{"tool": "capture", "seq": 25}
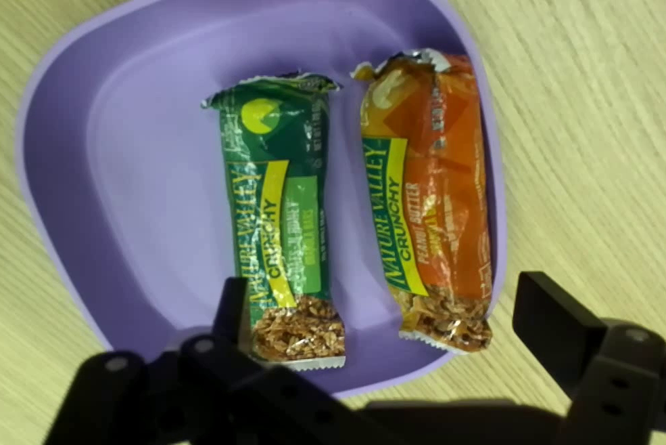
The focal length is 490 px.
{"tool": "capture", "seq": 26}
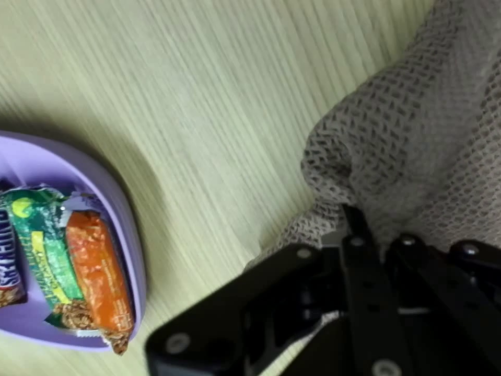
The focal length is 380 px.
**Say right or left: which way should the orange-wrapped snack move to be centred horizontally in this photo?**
Right.

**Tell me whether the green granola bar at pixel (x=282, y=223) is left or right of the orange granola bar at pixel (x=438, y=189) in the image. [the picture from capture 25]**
Left.

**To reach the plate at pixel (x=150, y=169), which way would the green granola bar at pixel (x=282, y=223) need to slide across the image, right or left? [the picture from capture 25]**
Left.

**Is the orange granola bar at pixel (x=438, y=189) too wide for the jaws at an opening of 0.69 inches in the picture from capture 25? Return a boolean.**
True

